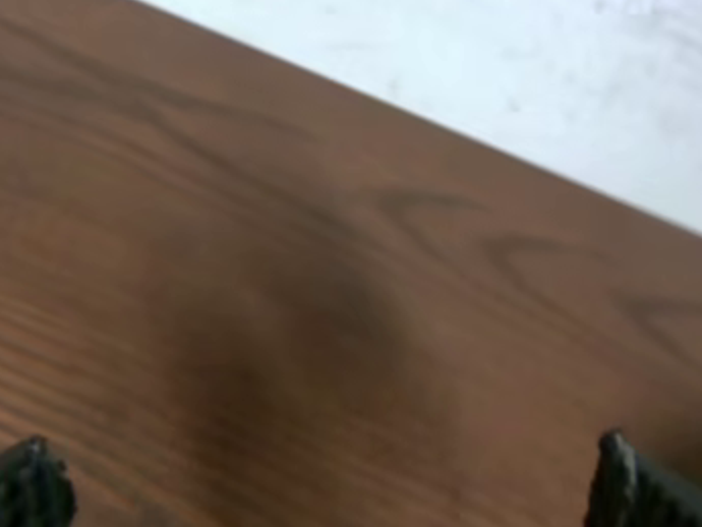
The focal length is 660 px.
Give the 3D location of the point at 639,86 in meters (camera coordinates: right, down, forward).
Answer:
(0.201, -0.124, 0.461)

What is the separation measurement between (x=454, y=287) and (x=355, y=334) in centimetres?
8.4

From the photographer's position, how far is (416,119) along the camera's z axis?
531 millimetres

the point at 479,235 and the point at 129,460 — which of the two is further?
the point at 479,235

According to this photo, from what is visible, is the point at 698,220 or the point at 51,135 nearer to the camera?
the point at 51,135

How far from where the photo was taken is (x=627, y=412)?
1.424 ft

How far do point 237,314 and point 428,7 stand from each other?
251 millimetres

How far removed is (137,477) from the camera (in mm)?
331

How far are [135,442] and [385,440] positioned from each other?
13.7 cm

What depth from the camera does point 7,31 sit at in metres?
0.468

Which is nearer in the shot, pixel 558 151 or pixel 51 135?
pixel 51 135

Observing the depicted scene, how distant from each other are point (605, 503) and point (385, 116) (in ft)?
1.486

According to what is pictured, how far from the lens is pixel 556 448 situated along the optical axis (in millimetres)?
405

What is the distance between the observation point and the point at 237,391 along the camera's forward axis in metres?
0.370

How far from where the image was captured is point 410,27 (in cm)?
47.5

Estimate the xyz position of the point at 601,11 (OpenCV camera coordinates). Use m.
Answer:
(0.163, -0.164, 0.429)

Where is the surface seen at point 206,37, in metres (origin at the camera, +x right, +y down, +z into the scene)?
(-0.115, -0.180, 0.520)

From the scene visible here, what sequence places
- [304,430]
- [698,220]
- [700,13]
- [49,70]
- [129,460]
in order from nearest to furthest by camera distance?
[129,460] → [304,430] → [700,13] → [49,70] → [698,220]

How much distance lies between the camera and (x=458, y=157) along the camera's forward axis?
0.522m

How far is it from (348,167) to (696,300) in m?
0.282

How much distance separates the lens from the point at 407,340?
418 millimetres

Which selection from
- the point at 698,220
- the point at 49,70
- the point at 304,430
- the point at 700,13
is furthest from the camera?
the point at 698,220

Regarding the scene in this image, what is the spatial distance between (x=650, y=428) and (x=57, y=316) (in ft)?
1.215
